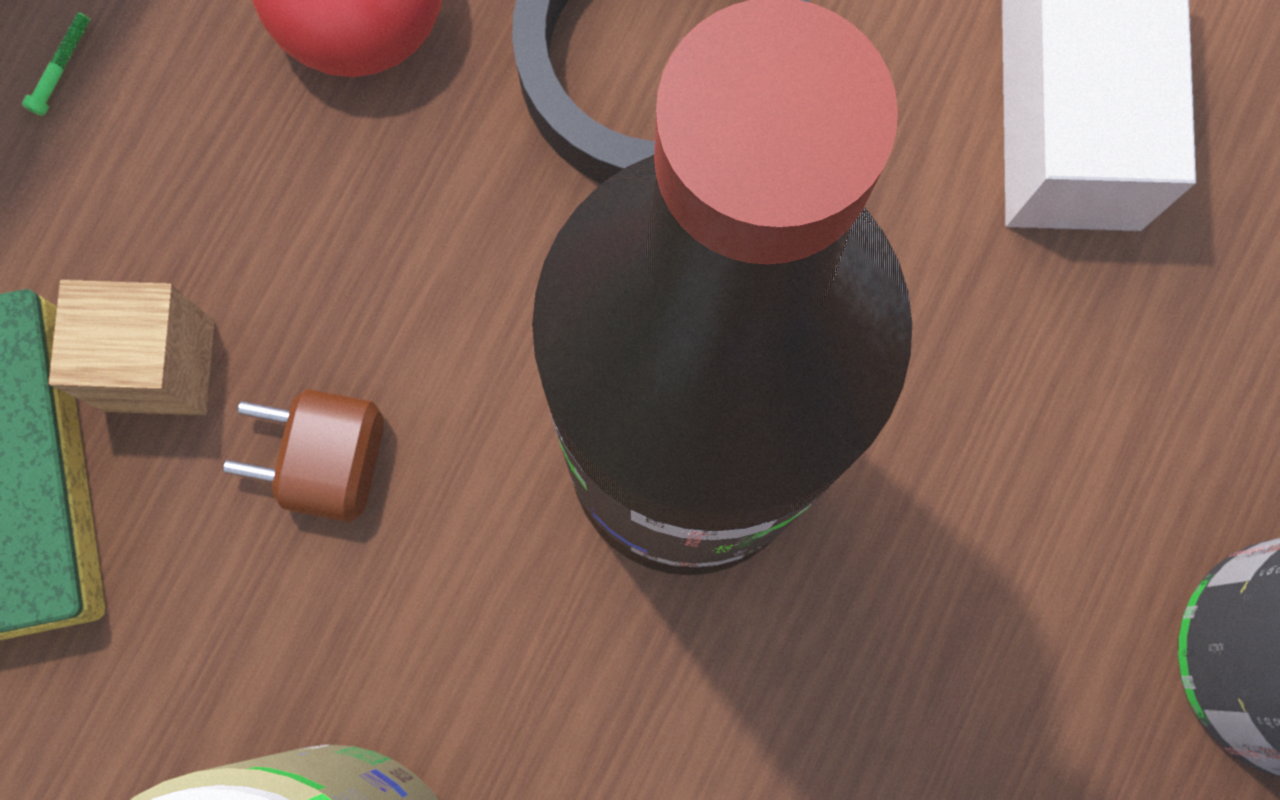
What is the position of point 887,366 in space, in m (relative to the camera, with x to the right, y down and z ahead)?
(0.047, -0.006, 0.285)

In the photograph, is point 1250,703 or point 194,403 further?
point 194,403

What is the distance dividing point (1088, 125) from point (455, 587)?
241mm

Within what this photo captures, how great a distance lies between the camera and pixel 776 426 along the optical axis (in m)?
0.268

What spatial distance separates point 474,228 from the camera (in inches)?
19.50

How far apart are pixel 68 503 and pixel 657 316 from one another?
276 mm

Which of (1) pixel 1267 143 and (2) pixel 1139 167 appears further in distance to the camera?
(1) pixel 1267 143

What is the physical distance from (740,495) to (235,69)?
0.298 meters

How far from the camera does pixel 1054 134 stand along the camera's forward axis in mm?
449

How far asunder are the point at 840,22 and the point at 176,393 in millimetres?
315

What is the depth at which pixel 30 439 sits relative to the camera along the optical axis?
0.456 metres

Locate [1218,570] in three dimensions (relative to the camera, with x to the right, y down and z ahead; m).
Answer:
(0.179, 0.053, 0.464)

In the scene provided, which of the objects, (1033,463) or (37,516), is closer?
(37,516)

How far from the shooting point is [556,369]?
0.289 m

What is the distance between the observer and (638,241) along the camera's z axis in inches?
9.91

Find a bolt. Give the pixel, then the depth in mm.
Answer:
(56, 66), 498 mm

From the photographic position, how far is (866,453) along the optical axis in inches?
18.99

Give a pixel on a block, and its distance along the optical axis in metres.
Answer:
(132, 347), 0.440 metres

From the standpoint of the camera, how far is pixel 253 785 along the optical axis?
1.119ft
